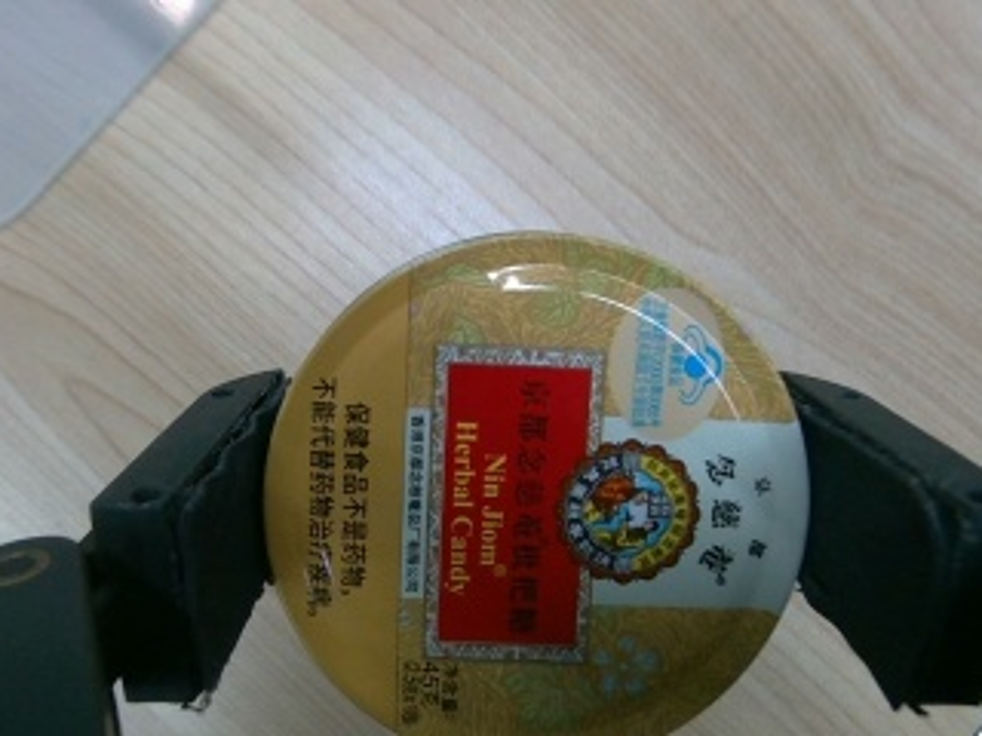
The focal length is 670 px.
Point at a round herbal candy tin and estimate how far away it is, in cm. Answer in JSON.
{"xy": [538, 476], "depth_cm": 7.9}
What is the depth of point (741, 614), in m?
0.080
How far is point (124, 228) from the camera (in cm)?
16.3
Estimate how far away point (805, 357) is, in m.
0.168
